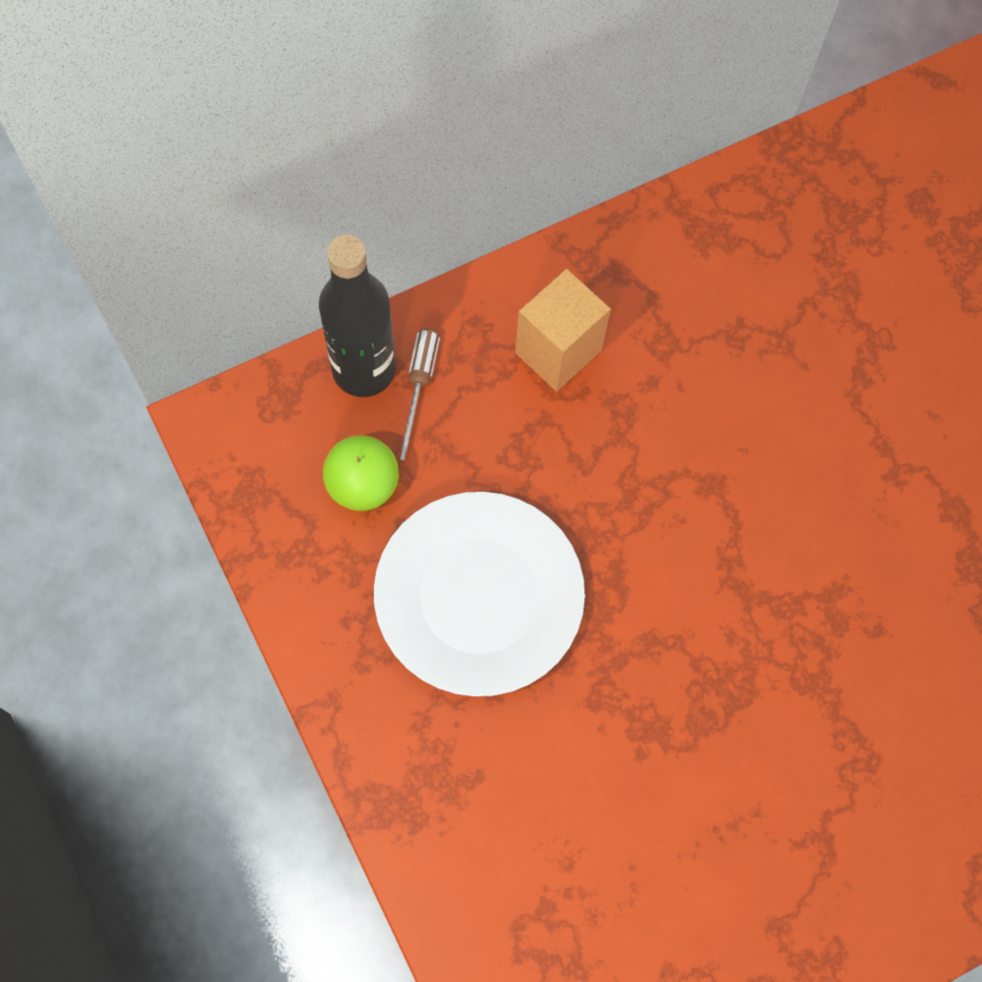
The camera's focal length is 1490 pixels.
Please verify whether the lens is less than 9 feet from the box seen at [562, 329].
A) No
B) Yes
B
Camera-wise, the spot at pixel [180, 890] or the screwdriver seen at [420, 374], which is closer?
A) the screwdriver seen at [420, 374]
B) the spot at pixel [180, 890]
A
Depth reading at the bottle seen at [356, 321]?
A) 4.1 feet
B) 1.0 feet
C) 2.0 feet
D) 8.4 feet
A
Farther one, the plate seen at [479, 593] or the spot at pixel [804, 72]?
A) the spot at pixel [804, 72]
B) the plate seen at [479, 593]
A
